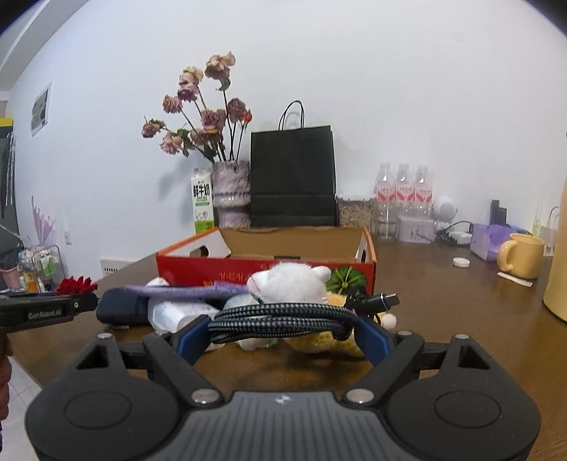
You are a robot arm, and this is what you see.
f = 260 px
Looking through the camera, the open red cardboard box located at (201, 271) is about 37 cm away.
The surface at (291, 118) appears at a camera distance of 81 cm.
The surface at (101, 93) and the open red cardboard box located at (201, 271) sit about 139 cm from each other.
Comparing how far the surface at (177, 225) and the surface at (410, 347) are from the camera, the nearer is the surface at (410, 347).
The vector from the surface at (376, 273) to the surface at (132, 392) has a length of 47 cm.
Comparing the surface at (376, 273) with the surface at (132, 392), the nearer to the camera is the surface at (132, 392).
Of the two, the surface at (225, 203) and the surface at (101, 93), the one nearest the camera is the surface at (225, 203).
